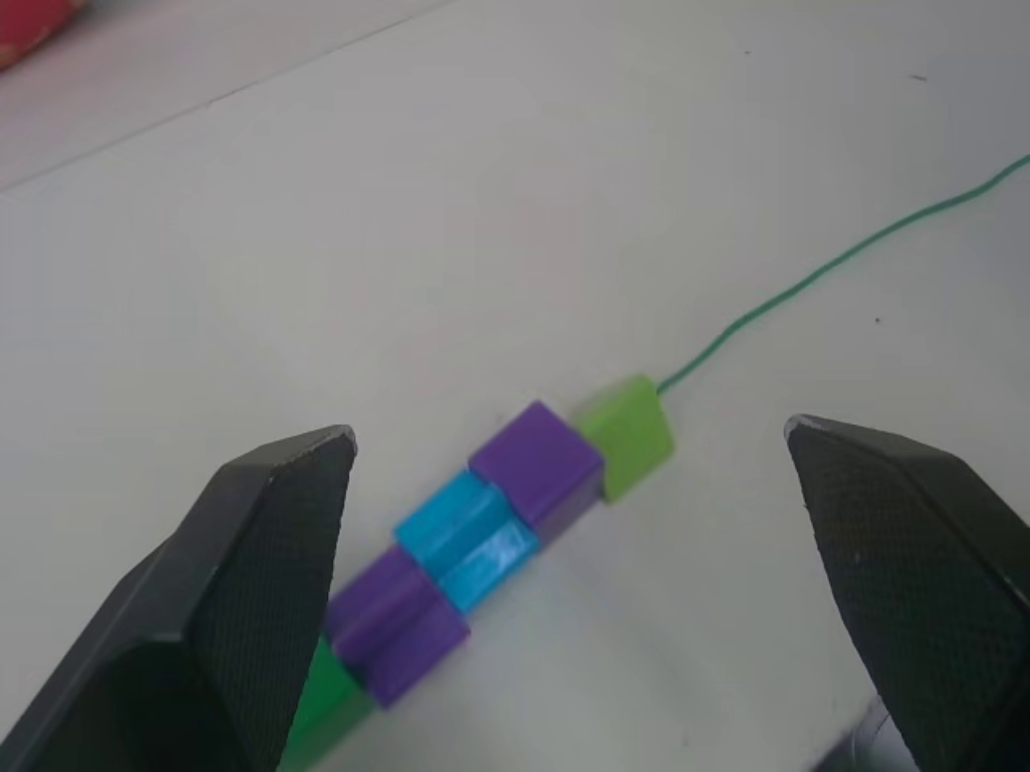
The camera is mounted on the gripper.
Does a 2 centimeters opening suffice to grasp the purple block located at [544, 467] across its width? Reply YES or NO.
NO

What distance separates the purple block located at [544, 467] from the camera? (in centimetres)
17.4

